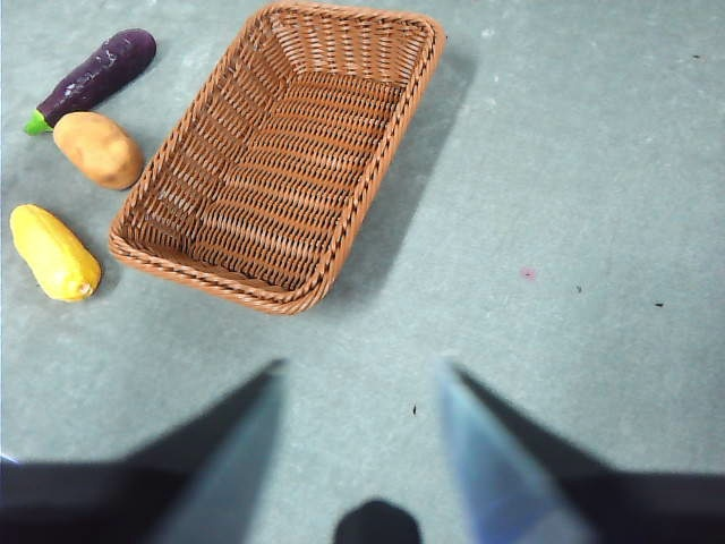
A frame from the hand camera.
Question: What depth would a depth sensor at the camera report for the wicker basket in millimetres? Answer in JSON.
Answer: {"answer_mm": 445}

Question: What depth would a depth sensor at the camera report for the eggplant in millimetres? Answer in JSON.
Answer: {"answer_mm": 540}

Question: How long is the eggplant at its longest point in millimetres? Answer in JSON.
Answer: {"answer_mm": 166}

